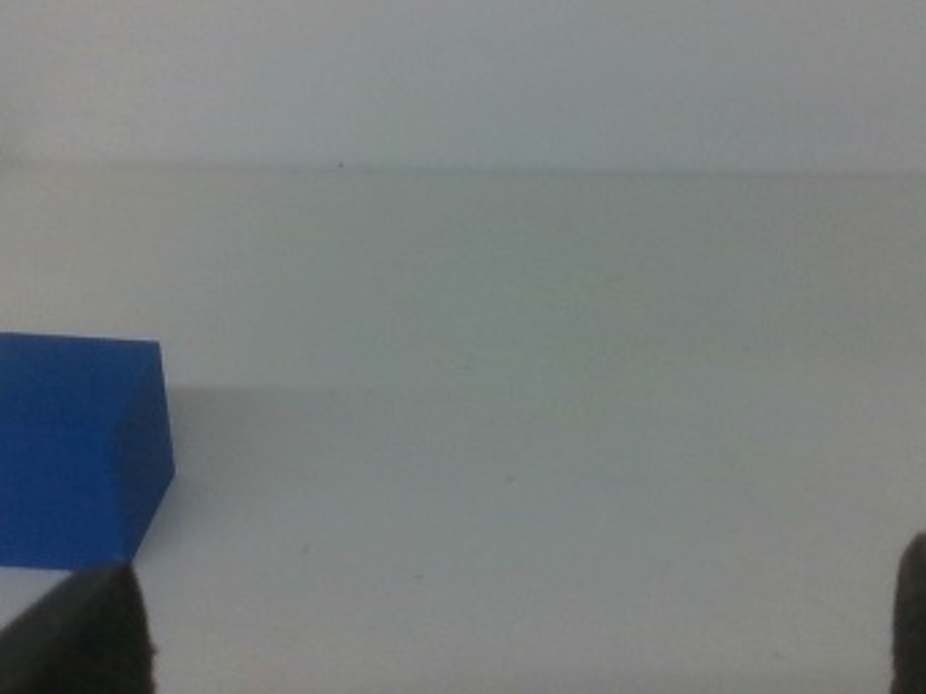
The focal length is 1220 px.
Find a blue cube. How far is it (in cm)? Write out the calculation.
Pixel: (49, 452)
Opposite edges: (49, 336), (49, 568)
Size in the image = 568 − 336 = 232 px
Actual size ≈ 7.0 cm
Depth = focal length × actual size ÷ size in the image = 1220 × 7.0 ÷ 232 = 36.8 cm
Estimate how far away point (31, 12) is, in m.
0.596
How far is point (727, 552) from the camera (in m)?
0.376
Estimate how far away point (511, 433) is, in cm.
43.1
